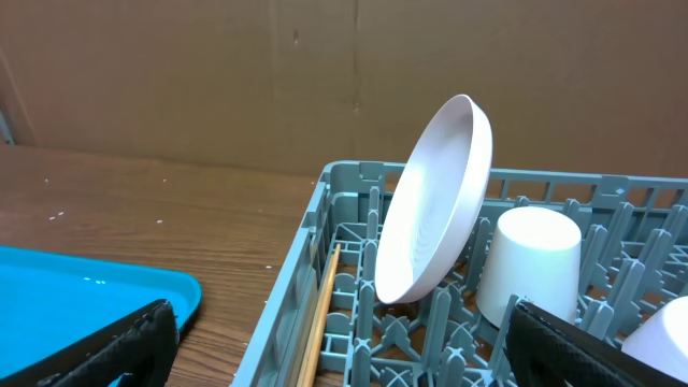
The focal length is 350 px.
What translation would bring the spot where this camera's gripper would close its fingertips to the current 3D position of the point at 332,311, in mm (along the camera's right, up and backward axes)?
(-8, -80, -243)

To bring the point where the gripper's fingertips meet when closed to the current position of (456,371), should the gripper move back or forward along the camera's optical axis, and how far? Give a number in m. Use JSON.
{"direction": "forward", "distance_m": 0.098}

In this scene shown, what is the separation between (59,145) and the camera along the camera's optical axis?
2.640 feet

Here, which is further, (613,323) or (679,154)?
(679,154)

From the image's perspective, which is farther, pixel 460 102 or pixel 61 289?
pixel 61 289

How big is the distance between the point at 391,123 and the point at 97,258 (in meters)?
0.46

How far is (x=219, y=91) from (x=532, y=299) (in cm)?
59.4

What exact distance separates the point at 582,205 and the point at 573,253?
0.21 meters

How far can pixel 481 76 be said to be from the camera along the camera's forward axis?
1.729 ft

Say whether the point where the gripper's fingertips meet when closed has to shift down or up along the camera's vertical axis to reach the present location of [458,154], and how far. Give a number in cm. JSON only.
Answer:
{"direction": "up", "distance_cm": 6.7}

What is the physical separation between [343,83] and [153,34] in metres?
0.36

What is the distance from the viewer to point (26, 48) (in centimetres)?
71.2

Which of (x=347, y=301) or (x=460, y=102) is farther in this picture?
(x=347, y=301)

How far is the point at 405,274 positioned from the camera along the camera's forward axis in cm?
29.4

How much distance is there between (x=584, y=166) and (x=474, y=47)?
0.838 feet

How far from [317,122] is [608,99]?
1.462ft

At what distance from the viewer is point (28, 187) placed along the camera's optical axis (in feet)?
1.99

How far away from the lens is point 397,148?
0.60 metres

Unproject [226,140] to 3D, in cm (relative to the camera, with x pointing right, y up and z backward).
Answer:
(-22.4, 10.1, -68.2)

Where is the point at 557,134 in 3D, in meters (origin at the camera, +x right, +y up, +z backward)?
(0.335, 0.088, -0.535)

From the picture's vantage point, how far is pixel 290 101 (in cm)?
61.6

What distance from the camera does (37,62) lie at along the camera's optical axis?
28.35 inches

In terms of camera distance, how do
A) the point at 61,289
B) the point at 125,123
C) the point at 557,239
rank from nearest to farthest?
the point at 557,239
the point at 61,289
the point at 125,123

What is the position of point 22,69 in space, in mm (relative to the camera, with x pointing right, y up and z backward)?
(-679, 262, -737)

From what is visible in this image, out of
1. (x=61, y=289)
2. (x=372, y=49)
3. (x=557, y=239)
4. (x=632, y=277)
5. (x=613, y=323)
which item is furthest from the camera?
(x=372, y=49)

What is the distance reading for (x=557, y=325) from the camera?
77mm

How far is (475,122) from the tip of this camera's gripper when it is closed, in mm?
186
